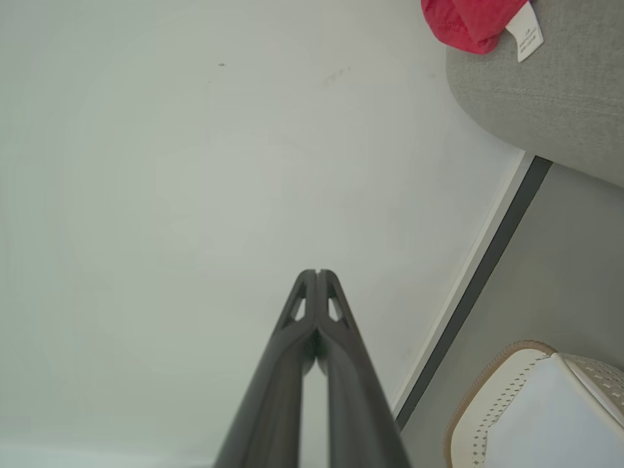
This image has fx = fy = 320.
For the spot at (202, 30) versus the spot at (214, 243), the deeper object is the spot at (214, 243).
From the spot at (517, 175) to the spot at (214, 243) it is 57.5 centimeters.
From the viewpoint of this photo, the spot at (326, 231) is 60.8 centimeters away.
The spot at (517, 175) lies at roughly 57.7 centimeters from the camera.
